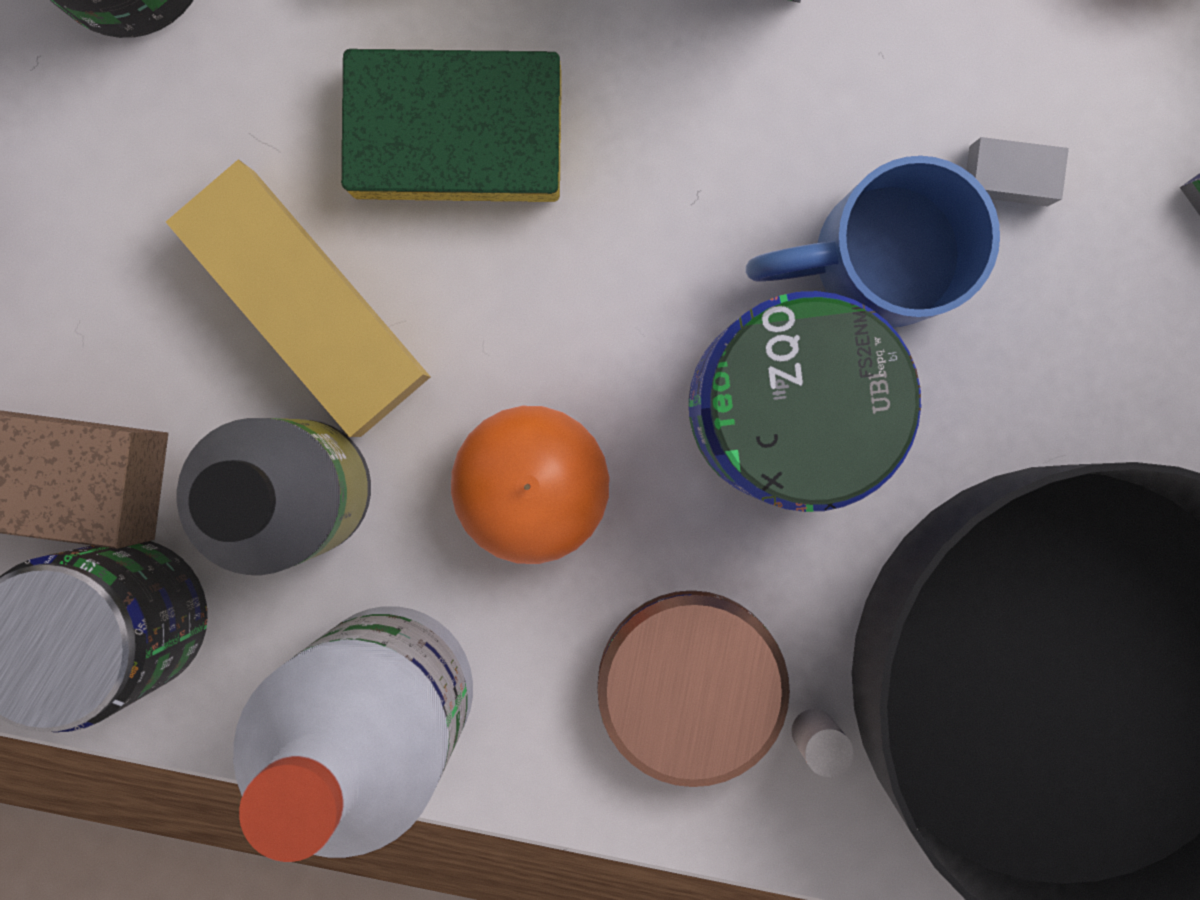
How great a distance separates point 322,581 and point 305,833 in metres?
0.31

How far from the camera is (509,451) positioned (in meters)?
0.86

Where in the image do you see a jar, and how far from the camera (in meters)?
(94, 632), 0.773 meters

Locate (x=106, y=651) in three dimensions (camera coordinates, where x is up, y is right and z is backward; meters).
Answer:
(-0.077, -0.189, -0.773)

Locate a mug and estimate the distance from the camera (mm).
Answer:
[900, 242], 916 mm

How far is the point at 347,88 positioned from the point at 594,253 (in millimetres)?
134

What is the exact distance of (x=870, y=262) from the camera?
916mm

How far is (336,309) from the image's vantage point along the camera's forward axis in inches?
34.58

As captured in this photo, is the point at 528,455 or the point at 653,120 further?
the point at 653,120

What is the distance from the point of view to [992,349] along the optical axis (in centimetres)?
92.0

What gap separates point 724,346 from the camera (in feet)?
2.62

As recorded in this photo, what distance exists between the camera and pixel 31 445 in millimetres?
847

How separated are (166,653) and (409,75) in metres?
0.27

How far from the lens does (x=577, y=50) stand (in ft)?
3.02

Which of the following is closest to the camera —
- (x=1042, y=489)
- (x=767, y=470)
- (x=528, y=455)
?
(x=767, y=470)

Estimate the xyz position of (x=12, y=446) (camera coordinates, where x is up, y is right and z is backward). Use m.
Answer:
(0.001, -0.247, -0.847)

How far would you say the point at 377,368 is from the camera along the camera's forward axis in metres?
0.88

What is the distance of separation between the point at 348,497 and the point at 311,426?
0.04 metres

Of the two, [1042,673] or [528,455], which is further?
[1042,673]
